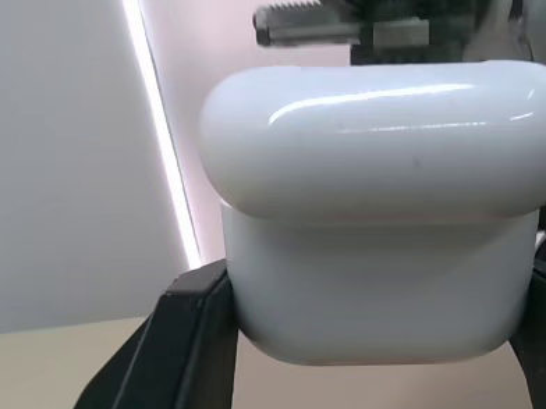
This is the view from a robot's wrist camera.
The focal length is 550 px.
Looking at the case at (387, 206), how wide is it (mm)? Just about 47 millimeters.
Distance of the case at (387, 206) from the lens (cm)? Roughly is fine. Somewhere near 7 centimeters.
